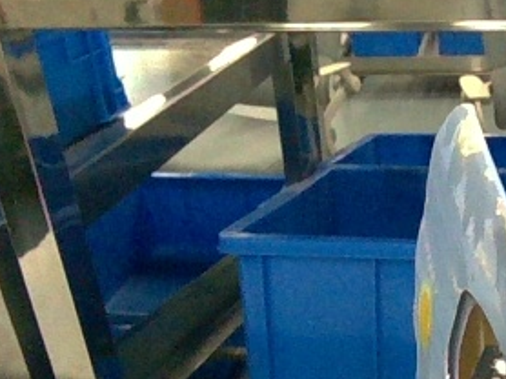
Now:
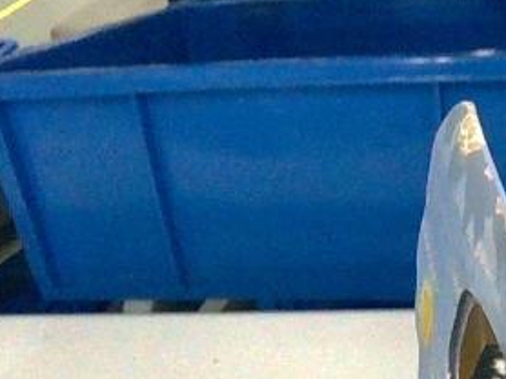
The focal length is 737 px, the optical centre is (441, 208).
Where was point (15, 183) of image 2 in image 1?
[262, 315]
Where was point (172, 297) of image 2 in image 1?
out of view
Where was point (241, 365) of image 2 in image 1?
out of view
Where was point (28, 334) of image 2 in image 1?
out of view
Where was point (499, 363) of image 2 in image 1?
on the gripper
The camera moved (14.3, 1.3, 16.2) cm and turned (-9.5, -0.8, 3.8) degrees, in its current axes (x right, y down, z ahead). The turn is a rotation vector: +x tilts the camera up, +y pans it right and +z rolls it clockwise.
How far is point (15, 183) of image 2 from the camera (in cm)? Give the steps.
Match in image 1: (262, 315)
Lens distortion: small
Without the rotation = (262, 315) rotated by (9.5, 0.8, -3.8) degrees = (278, 203)
Parallax in x = 278 - 15 = 263 px
Pixels from centre = 278 - 441 = -163 px
Depth = (focal length × move right - pixels from centre × move ahead) / parallax = (737 × 14.3 - (-163) × 16.2) / 263 = (10539.1 - (-2640.6)) / 263 = 13179.7 / 263 = 50.1 cm
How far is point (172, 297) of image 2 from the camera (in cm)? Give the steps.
Match in image 1: out of view, so can't triangulate
Depth ≈ 52.3 cm
